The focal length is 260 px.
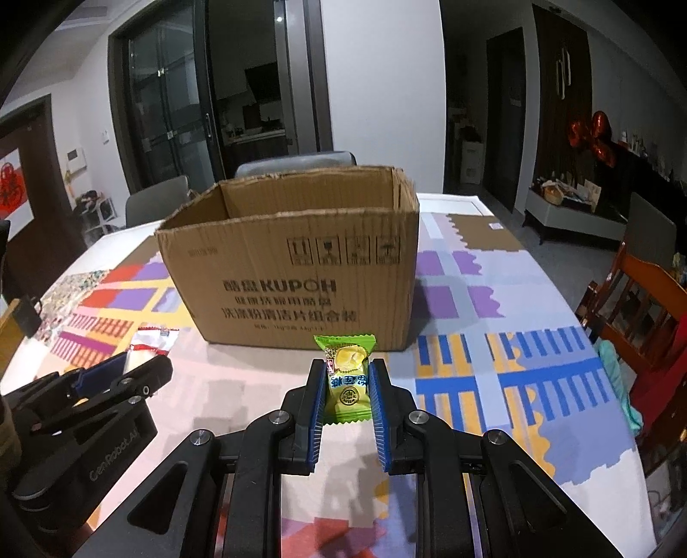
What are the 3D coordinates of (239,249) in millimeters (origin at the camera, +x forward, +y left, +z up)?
(193, 84, 36)

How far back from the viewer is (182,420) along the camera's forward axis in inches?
8.15

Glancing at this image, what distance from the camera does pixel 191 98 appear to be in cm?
108.8

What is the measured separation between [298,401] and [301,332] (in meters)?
0.170

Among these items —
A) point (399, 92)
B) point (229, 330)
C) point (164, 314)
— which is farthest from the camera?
point (399, 92)

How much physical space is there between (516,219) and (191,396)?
284.9cm

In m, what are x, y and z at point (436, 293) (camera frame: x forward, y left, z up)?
(0.330, -0.116, 0.003)

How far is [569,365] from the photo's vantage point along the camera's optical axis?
0.215m

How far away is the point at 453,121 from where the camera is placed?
111.04 inches

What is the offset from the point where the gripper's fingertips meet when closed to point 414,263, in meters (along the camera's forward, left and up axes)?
(0.066, -0.050, 0.061)

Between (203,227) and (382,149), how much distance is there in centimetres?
128.0

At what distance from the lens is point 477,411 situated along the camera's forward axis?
0.202 metres

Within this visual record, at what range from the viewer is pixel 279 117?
290.0cm

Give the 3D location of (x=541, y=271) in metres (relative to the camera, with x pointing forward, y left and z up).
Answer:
(0.348, -0.318, 0.040)

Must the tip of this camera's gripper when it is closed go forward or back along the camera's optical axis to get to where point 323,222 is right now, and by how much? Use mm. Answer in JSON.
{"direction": "forward", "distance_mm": 44}

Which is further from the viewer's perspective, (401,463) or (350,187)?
(350,187)

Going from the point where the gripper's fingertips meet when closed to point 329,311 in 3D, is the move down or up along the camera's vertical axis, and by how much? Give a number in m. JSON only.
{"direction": "up", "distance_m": 0.023}

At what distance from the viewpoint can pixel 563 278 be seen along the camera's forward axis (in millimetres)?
1436

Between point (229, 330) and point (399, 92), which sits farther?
point (399, 92)

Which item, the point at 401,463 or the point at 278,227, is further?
the point at 278,227

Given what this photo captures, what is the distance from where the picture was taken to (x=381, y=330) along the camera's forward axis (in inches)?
9.44

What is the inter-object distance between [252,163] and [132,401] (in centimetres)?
76.3

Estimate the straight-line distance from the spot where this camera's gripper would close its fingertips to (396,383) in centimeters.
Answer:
12.4

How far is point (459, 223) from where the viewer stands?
0.488 metres

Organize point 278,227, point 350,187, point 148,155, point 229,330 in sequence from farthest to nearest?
point 148,155 > point 350,187 > point 229,330 > point 278,227

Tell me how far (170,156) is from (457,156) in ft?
10.495

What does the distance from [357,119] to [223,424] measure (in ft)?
4.471
